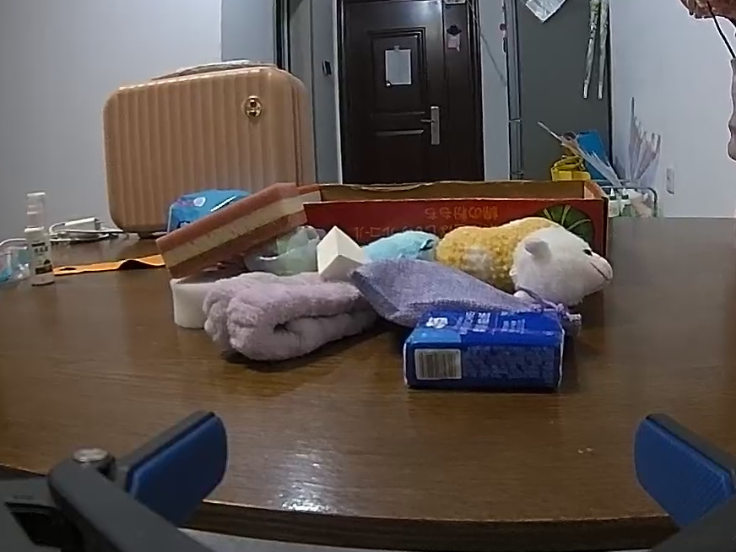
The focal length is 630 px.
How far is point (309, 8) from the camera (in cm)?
432.5
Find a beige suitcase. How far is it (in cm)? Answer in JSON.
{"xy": [231, 124], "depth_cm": 83.0}
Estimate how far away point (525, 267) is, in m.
0.396
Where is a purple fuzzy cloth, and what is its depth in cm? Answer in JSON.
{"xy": [260, 315], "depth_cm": 32.9}
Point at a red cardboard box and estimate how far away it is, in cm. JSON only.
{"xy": [438, 208], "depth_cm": 51.2}
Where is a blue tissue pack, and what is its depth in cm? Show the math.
Location: (457, 349)
Endpoints: (403, 347), (563, 349)
Apparent span = sqrt((563 - 403)**2 + (349 - 347)**2) = 160 px
Actual span ~ 7.5 cm
Depth = focal length * actual span / apparent span = 630 * 7.5 / 160 = 29.5 cm
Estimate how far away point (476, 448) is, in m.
0.243
